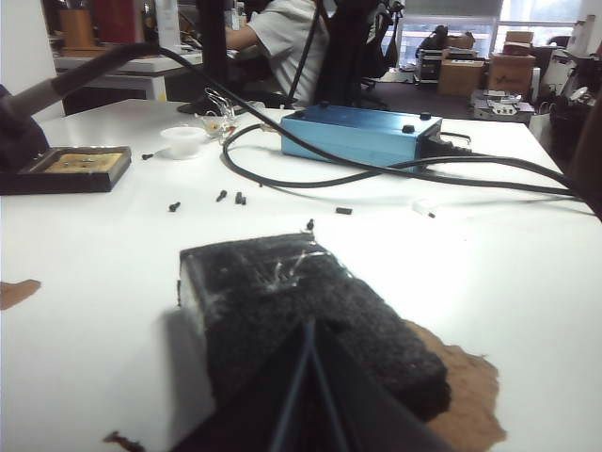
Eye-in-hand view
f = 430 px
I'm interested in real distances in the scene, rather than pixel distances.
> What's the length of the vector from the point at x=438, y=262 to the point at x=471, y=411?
around 10.8 cm
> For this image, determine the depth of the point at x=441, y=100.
around 477.3 cm
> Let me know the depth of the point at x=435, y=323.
around 20.7 cm
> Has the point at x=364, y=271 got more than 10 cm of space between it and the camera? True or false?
true
